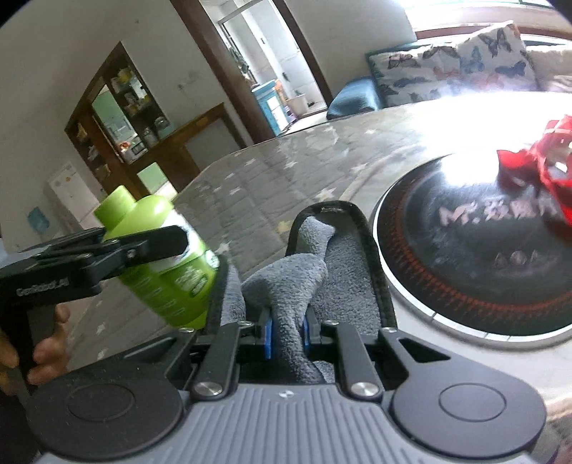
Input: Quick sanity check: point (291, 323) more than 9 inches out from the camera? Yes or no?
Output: No.
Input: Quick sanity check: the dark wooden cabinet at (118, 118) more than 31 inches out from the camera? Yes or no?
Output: Yes.
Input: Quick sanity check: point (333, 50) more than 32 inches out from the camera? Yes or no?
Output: Yes.
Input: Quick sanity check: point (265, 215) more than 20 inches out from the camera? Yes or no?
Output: No.
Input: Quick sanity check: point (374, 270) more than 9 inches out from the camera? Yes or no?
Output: No.
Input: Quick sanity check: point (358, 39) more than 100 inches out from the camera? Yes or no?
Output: No.
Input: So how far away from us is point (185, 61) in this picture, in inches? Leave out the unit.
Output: 47.0
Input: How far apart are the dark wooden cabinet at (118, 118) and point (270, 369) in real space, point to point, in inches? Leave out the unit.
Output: 89.9
